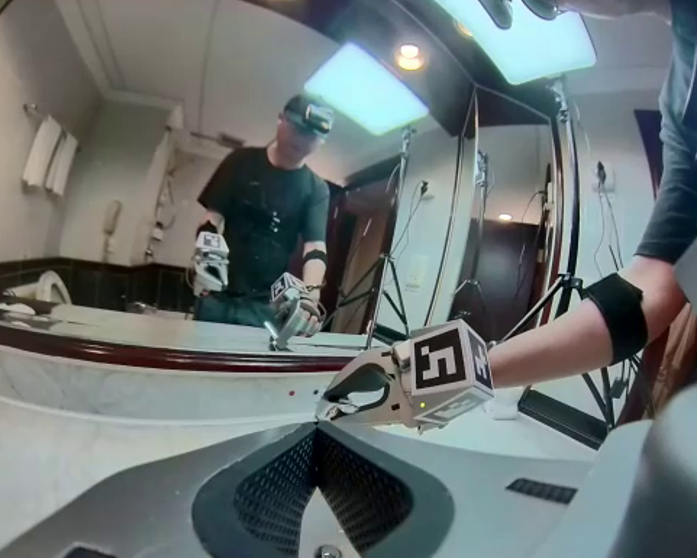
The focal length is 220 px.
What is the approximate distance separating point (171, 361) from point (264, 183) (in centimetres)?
77.2

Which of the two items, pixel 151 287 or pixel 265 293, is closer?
pixel 265 293

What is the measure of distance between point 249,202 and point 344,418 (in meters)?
0.825

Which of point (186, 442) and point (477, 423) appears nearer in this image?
point (186, 442)

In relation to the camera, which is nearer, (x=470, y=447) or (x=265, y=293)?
(x=470, y=447)

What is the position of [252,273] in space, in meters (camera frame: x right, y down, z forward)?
(-0.391, -0.031, 0.848)

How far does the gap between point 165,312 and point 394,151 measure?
2.413 m

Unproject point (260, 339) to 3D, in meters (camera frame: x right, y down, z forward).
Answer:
(-0.332, 0.227, 0.757)

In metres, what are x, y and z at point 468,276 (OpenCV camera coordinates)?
(0.520, -0.022, 0.912)

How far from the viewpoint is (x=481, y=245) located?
910mm

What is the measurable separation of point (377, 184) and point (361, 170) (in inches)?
8.63

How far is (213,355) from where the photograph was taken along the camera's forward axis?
10.82 inches

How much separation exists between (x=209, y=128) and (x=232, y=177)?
4.400ft

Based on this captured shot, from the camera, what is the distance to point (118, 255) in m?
1.026

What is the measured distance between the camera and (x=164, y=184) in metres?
1.475

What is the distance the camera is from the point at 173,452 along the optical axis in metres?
0.182

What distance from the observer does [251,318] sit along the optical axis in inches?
34.45

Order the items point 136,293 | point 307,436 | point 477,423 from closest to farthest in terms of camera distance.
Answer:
point 307,436 < point 477,423 < point 136,293

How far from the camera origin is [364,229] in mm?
1885

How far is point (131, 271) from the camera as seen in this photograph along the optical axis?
1126mm

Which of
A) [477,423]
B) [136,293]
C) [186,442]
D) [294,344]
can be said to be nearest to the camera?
[186,442]

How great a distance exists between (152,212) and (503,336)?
7.957ft

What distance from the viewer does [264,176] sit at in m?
0.808
